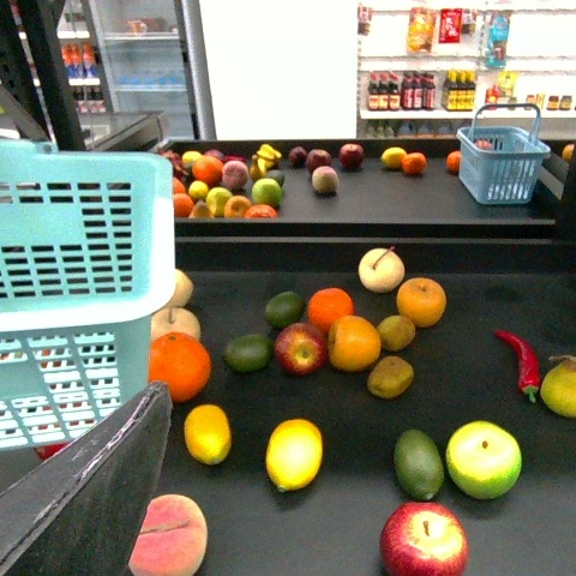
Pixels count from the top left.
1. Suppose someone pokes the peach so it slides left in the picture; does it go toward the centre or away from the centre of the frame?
away from the centre
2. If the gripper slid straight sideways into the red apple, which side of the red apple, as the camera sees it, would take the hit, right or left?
left
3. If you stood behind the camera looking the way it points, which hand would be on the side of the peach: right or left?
left
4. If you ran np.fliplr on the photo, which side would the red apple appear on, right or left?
left
